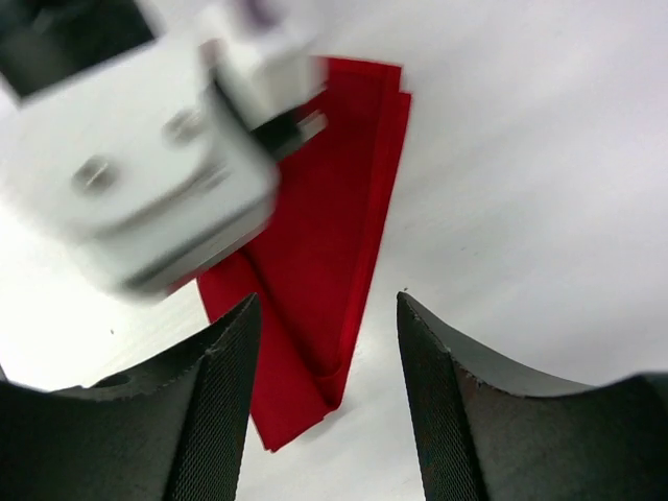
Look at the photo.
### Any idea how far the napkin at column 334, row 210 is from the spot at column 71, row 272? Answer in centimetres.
19.3 centimetres.

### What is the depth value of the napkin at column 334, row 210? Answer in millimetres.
251 millimetres.

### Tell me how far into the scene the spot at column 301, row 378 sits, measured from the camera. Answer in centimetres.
24.1 centimetres.

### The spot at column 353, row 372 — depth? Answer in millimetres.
248 millimetres.

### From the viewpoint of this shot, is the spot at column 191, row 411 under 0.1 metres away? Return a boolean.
True

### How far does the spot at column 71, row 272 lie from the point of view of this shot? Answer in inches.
11.2 inches.

